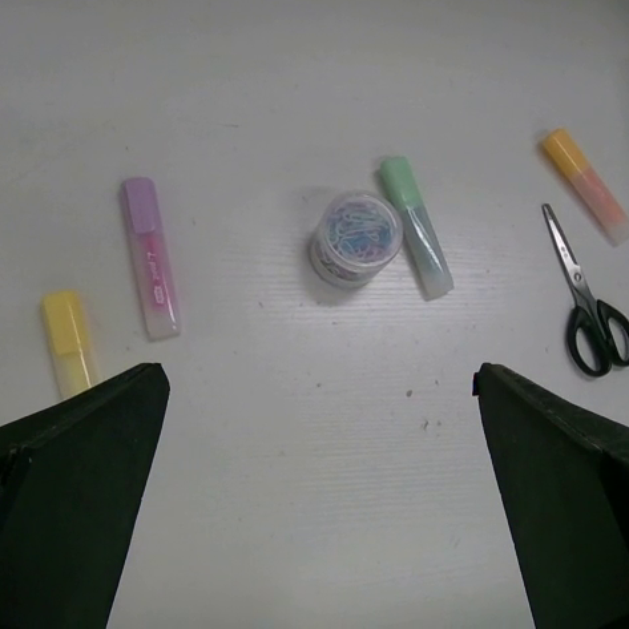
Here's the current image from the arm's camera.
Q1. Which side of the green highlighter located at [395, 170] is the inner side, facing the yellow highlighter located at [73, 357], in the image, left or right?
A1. left

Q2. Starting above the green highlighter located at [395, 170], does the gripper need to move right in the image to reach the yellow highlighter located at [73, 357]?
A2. no

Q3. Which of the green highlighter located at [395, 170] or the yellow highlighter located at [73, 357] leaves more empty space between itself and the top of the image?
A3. the yellow highlighter

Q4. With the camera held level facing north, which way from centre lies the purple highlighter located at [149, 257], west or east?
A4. west

